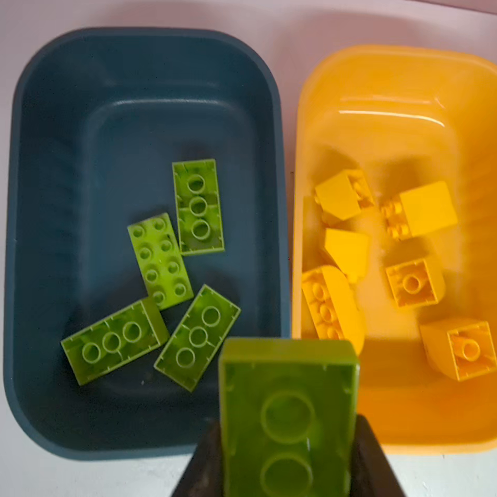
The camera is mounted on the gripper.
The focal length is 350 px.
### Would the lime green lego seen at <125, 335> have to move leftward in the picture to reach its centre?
no

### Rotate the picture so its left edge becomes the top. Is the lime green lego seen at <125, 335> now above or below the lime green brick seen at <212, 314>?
above

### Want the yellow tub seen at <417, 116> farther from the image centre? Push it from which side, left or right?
left

